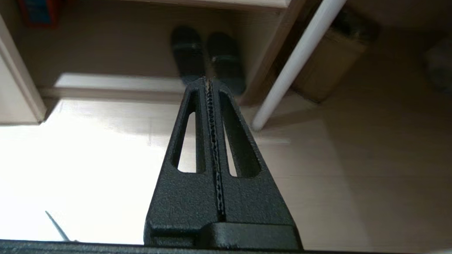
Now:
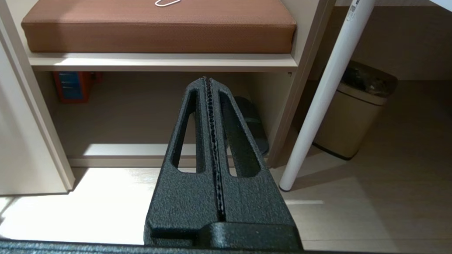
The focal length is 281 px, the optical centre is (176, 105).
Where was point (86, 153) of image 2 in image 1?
[58, 83]
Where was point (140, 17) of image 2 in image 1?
out of view
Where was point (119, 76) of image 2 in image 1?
[93, 0]
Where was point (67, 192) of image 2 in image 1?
[38, 123]
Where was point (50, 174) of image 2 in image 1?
[17, 105]
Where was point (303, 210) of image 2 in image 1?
[271, 148]
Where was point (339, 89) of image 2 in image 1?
[326, 35]
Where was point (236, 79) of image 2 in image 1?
[219, 13]
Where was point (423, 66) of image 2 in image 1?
[407, 14]
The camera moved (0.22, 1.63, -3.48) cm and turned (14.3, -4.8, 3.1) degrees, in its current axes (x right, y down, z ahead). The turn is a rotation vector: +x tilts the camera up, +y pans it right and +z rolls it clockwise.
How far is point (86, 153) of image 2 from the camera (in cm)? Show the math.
Match in image 1: (58, 83)
Lens distortion: small
With the camera's turn undone = (58, 83) rotated by (-14.3, 4.8, -3.1) degrees = (84, 159)
Disparity in y = 159 − 153 = 6 px, too small to triangulate
Estimated depth ≈ 94.6 cm
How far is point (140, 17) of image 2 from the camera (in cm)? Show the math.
Match in image 1: out of view, so can't triangulate
Estimated depth ≈ 68.5 cm
